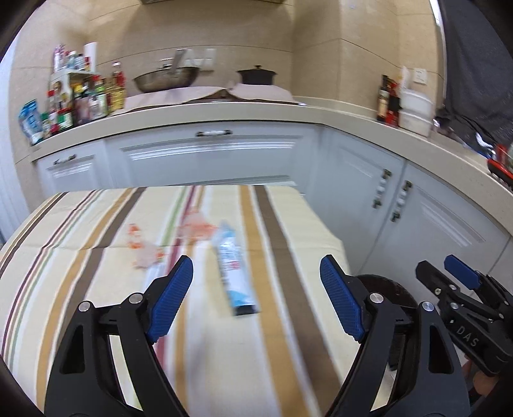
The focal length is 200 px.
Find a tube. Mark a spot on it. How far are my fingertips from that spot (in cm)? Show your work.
Where the fingertips would meet: pixel (257, 258), depth ≈ 13.1 cm
Tube: pixel (233, 266), depth ≈ 21.2 cm
Ahead = object depth - fingertip depth = 21.2 - 13.1 = 8.1 cm
Right of the fingertips ≈ -2.6 cm
Down from the fingertips ≈ 3.1 cm
Total distance = √(ahead² + right² + down²) = √(8.1² + (-2.6)² + 3.1²) = 9.1 cm
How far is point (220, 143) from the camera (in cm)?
64.4
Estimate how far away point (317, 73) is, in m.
0.81
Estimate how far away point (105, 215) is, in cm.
32.0
